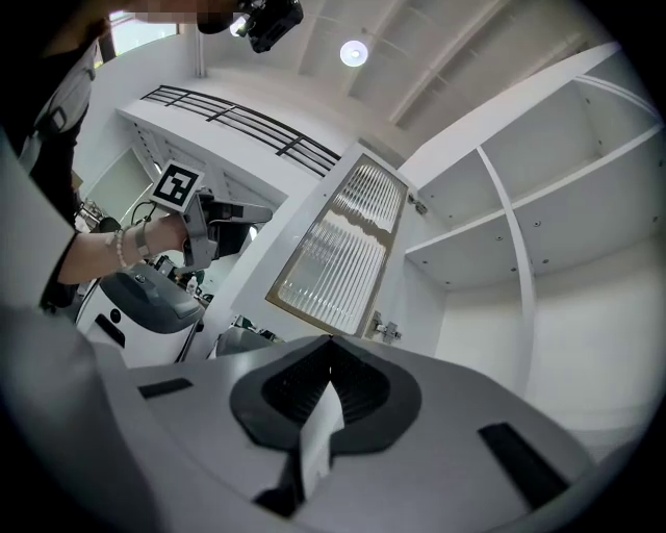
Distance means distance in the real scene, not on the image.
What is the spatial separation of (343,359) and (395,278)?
33.8 cm

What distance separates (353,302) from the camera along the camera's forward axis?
0.328 m

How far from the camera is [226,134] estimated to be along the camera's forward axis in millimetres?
1519

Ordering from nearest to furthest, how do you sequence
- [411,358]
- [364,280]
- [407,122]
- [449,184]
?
[411,358] < [364,280] < [449,184] < [407,122]

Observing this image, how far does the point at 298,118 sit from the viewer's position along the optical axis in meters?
2.381

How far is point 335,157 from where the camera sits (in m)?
2.291

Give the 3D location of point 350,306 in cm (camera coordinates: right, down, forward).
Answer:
(3.9, 9.5, 32.3)

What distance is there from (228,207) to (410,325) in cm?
46.9

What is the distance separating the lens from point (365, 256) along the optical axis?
0.371 m

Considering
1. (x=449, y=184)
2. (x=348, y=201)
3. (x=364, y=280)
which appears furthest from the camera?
(x=449, y=184)

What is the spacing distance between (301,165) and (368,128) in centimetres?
205.8

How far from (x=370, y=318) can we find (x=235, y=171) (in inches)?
86.12

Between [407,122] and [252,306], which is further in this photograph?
[407,122]

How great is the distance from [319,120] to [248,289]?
3691mm

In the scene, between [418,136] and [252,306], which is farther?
[418,136]

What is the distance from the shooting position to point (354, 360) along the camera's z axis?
7.8 centimetres

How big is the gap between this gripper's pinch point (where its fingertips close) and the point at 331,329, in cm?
20.5

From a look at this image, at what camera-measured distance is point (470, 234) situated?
0.855 ft

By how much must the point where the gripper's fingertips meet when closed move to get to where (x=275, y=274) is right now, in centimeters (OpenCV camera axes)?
(-9.9, -2.9, 17.8)

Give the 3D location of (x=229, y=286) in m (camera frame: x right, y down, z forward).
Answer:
(-0.881, 0.216, 1.206)

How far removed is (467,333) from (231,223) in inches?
23.99

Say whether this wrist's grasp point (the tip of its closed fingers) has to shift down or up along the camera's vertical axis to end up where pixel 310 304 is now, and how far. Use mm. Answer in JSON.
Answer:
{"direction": "down", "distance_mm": 29}

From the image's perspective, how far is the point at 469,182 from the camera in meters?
0.403

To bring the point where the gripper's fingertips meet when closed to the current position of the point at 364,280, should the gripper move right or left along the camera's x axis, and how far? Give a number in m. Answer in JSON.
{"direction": "right", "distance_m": 0.082}

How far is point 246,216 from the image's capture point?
22.7cm

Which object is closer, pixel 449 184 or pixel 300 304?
pixel 300 304

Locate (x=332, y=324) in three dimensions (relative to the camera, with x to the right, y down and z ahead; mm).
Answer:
(1, 124, 298)
